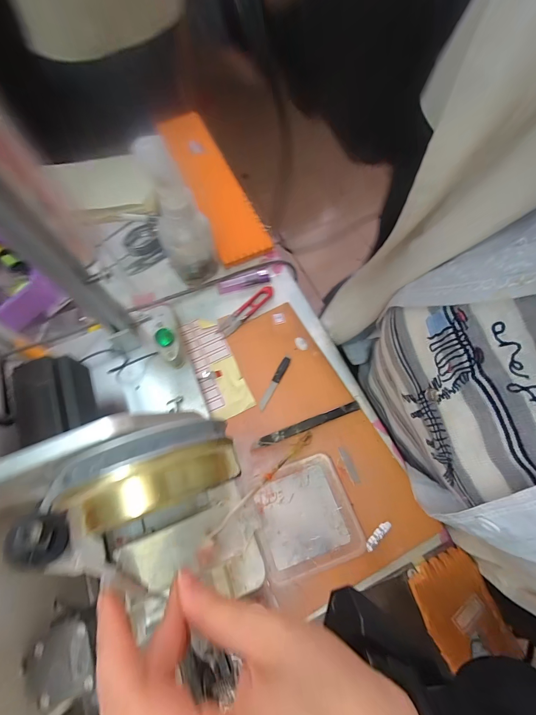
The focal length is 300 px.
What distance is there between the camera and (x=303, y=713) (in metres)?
0.11

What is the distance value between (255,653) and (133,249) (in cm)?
47.7

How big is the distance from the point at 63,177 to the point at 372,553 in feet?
2.39

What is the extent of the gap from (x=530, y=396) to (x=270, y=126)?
1.094 feet

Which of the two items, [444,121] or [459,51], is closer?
[444,121]

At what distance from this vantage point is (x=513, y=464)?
183 mm

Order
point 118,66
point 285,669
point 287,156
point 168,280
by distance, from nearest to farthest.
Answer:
point 285,669 < point 287,156 < point 168,280 < point 118,66

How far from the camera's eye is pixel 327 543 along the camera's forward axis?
0.31m

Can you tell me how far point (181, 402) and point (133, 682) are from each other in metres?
0.26

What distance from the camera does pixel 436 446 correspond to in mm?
236

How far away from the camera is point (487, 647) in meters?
0.28

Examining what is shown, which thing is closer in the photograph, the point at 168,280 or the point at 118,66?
the point at 168,280

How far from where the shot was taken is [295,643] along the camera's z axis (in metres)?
0.13

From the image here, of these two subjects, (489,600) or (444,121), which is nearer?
(444,121)

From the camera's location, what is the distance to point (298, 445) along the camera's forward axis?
35.2 centimetres

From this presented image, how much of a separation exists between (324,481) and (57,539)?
26.0cm

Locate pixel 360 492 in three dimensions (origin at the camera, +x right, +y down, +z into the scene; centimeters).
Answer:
(10.2, 15.1, 33.5)

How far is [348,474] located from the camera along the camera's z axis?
342 millimetres

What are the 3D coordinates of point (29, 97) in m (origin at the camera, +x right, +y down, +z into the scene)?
(-0.444, -0.481, 0.548)

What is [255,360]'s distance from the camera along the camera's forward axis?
1.295 feet

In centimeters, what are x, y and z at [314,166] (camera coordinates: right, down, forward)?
(6.0, -25.2, 41.0)

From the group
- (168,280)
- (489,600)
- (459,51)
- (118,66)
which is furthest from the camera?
(118,66)

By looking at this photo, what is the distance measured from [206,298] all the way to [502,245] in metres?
0.34
